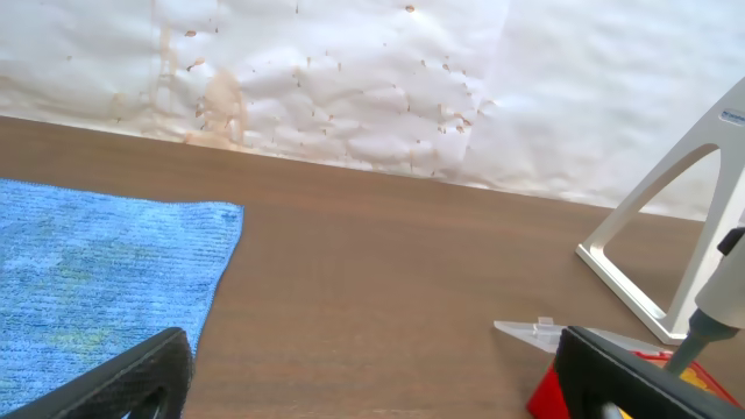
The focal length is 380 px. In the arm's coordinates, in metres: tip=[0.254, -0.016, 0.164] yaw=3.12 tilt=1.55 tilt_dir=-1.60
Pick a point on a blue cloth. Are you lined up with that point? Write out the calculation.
Blue cloth: pixel (114, 261)
Going straight down, the gripper lands: below the picture
Offset right in the picture ≈ -0.205 m
Offset up in the picture ≈ 0.193 m
Picture right, in the arm's axes = (cos(yaw), sin(yaw)) = (cos(3.12), sin(3.12)) = (-1.000, 0.022)
Picture up, in the arm's axes = (-sin(yaw), cos(yaw)) = (-0.022, -1.000)
Move = offset right * picture right + offset up * picture up = -0.205 * (-1.000, 0.022) + 0.193 * (-0.022, -1.000) = (0.201, -0.198) m
Goal = tip + move = (0.254, -0.016) + (0.201, -0.198) = (0.455, -0.214) m
Length of the move = sqrt(0.201^2 + (-0.198)^2) = 0.282 m
Lined up (within 0.02 m)? 0.282 >= 0.02, so no
